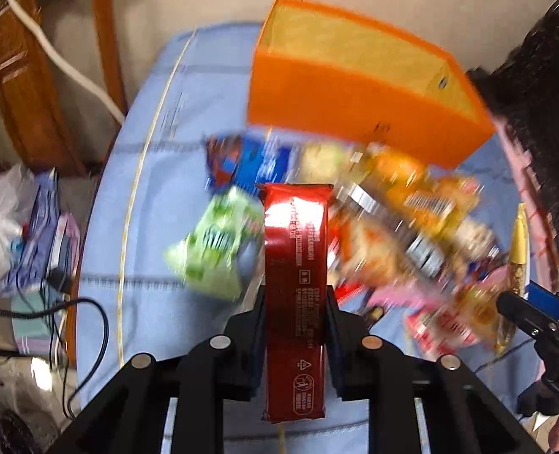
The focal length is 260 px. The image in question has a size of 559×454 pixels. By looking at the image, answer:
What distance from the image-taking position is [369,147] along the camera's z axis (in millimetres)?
305

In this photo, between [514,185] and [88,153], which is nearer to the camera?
[514,185]

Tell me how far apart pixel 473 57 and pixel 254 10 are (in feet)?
1.684

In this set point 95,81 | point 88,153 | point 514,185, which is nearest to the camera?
point 514,185

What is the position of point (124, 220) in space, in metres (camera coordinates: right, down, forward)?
(-0.175, -0.008, 0.256)

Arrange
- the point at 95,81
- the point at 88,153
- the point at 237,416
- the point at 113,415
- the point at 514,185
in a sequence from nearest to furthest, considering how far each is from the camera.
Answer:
the point at 113,415, the point at 237,416, the point at 514,185, the point at 95,81, the point at 88,153

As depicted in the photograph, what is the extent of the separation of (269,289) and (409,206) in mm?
200

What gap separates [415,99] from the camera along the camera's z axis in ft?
0.794

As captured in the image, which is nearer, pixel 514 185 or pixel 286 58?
pixel 286 58

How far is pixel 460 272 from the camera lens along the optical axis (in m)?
0.269

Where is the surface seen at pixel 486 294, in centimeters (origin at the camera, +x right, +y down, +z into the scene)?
(26.2, 8.7, 24.5)

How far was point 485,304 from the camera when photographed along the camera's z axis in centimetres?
23.7

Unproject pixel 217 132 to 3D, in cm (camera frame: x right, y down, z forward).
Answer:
(-8.0, -12.1, 31.4)

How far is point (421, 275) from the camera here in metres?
0.205

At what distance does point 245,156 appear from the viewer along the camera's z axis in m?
0.252

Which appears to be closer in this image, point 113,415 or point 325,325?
point 113,415

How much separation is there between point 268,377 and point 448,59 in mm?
555

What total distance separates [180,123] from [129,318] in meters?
0.248

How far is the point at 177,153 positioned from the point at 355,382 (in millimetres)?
306

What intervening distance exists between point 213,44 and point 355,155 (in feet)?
1.097

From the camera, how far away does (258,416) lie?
207 millimetres

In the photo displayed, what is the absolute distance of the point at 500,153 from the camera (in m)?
0.421

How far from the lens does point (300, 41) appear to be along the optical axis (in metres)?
0.381
